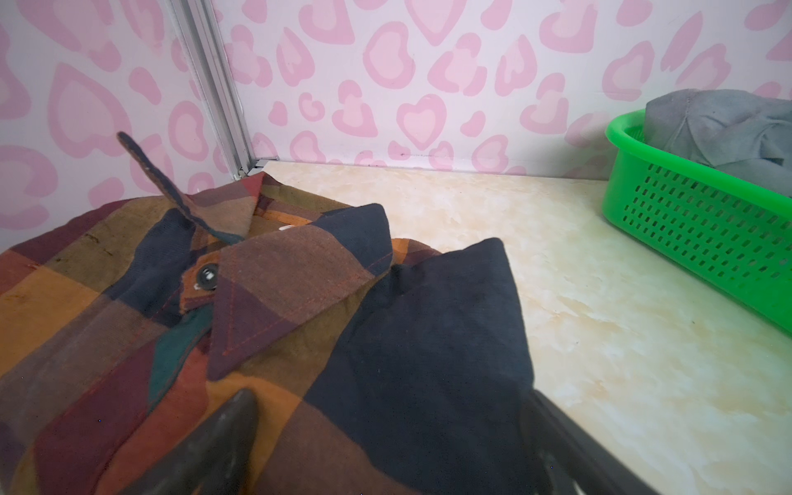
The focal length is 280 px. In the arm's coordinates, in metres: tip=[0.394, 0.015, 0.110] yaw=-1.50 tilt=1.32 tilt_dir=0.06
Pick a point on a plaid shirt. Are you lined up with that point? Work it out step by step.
Plaid shirt: at (367, 332)
Spot straight below the gripper: (381, 424)
Error right in the picture ≈ -0.007 m
Error up in the picture ≈ 0.041 m
Picture right, in the arm's axes = (cos(yaw), sin(yaw)) = (cos(-1.50), sin(-1.50)) = (0.071, -0.997)
Picture up, in the arm's axes = (-sin(yaw), cos(yaw)) = (0.997, 0.071)
Move = error right × picture right + error up × picture up = -0.007 × (0.071, -0.997) + 0.041 × (0.997, 0.071) = (0.040, 0.010) m
Goal = tip + move = (0.394, 0.015) + (0.040, 0.010) = (0.434, 0.025) m
Length of the move = √(0.040² + 0.010²) = 0.041 m
Lined up (within 0.02 m)? 0.041 ≥ 0.02, so no
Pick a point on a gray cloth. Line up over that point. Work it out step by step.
Gray cloth: at (710, 129)
Spot straight below the gripper: (381, 424)
Error right in the picture ≈ 0.281 m
Error up in the picture ≈ 0.198 m
Picture right, in the arm's axes = (cos(yaw), sin(yaw)) = (cos(-1.50), sin(-1.50)) = (0.071, -0.997)
Picture up, in the arm's axes = (-sin(yaw), cos(yaw)) = (0.997, 0.071)
Move = error right × picture right + error up × picture up = 0.281 × (0.071, -0.997) + 0.198 × (0.997, 0.071) = (0.217, -0.266) m
Goal = tip + move = (0.394, 0.015) + (0.217, -0.266) = (0.611, -0.251) m
Length of the move = √(0.217² + (-0.266)²) = 0.343 m
Lined up to begin with (within 0.02 m)? 0.343 ≥ 0.02, so no
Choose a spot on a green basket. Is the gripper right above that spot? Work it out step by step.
Green basket: at (713, 220)
Spot straight below the gripper: (381, 424)
Error right in the picture ≈ 0.295 m
Error up in the picture ≈ 0.157 m
Picture right, in the arm's axes = (cos(yaw), sin(yaw)) = (cos(-1.50), sin(-1.50)) = (0.071, -0.997)
Picture up, in the arm's axes = (-sin(yaw), cos(yaw)) = (0.997, 0.071)
Move = error right × picture right + error up × picture up = 0.295 × (0.071, -0.997) + 0.157 × (0.997, 0.071) = (0.177, -0.283) m
Goal = tip + move = (0.394, 0.015) + (0.177, -0.283) = (0.571, -0.268) m
Length of the move = √(0.177² + (-0.283)²) = 0.334 m
Lined up (within 0.02 m)? 0.334 ≥ 0.02, so no
